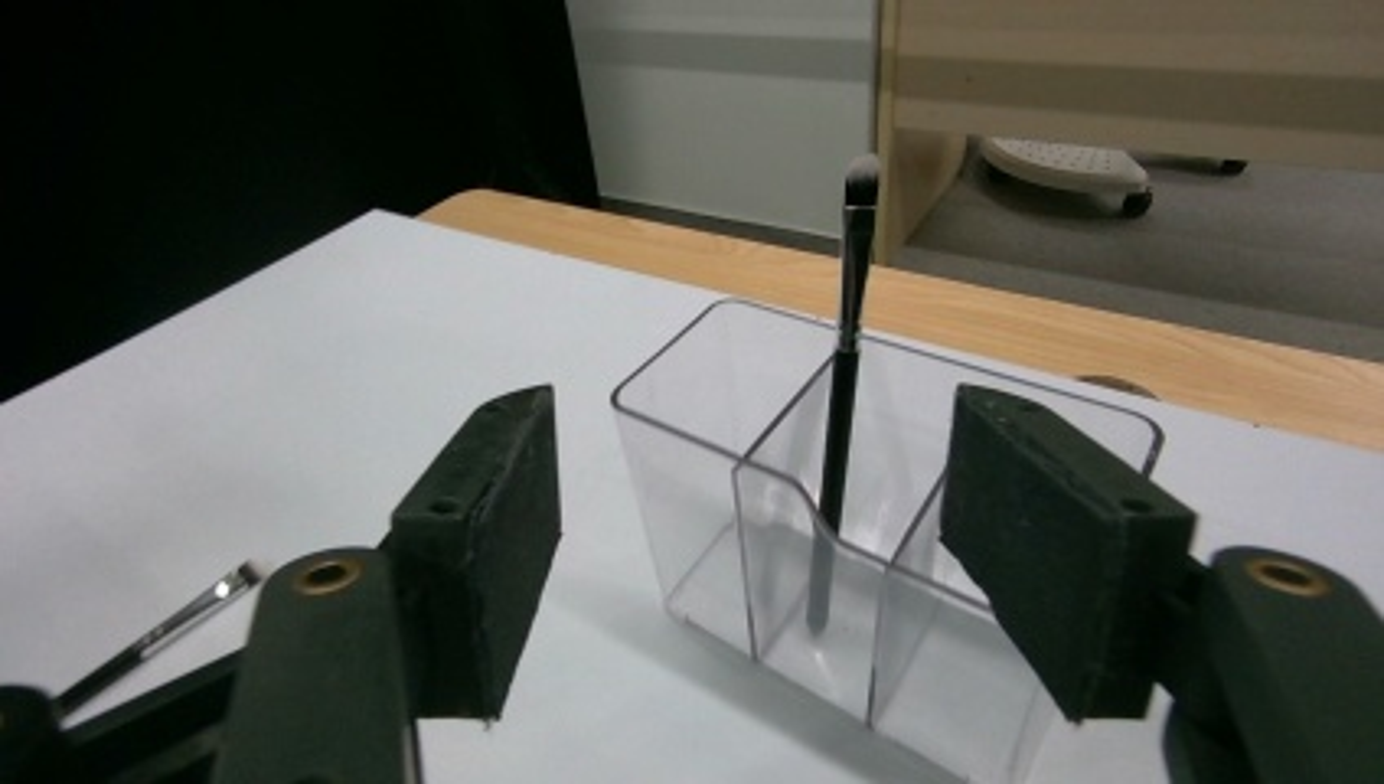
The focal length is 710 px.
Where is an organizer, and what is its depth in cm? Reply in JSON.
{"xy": [909, 661], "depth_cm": 18.1}
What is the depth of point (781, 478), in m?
0.17
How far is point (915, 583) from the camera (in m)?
0.16
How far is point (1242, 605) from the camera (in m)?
0.06
